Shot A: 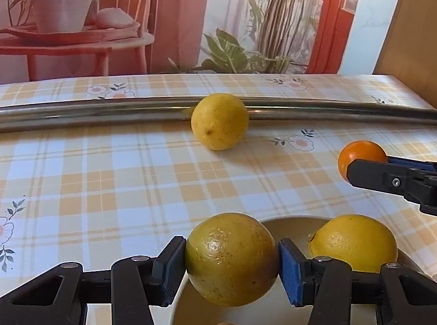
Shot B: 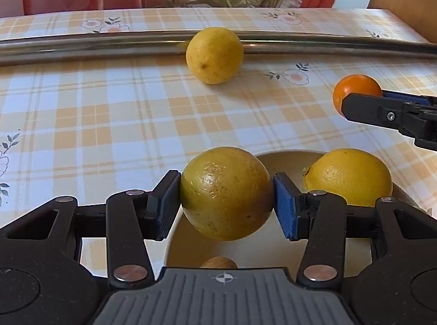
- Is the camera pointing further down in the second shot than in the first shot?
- Yes
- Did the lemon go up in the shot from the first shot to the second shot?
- Yes
